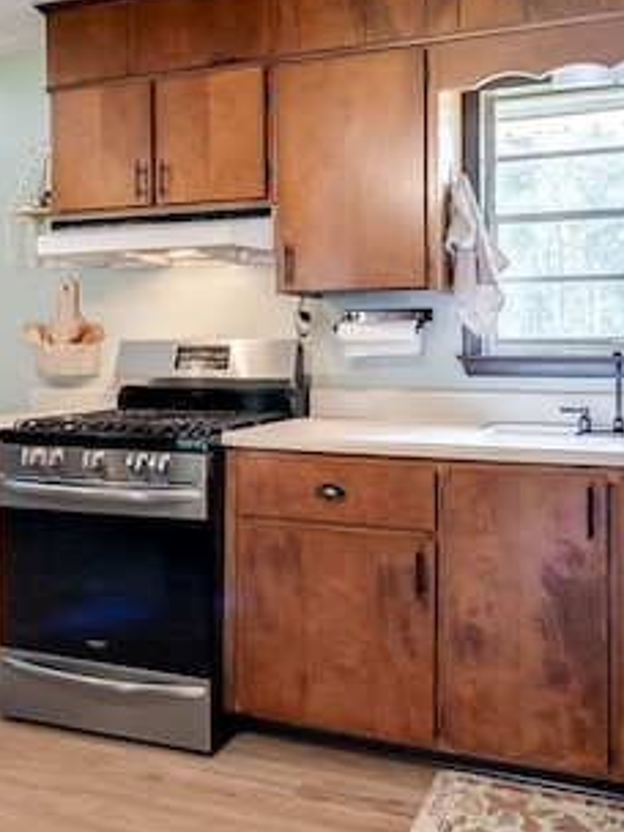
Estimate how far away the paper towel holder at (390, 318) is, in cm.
267.6
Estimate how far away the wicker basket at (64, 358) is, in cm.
319.5
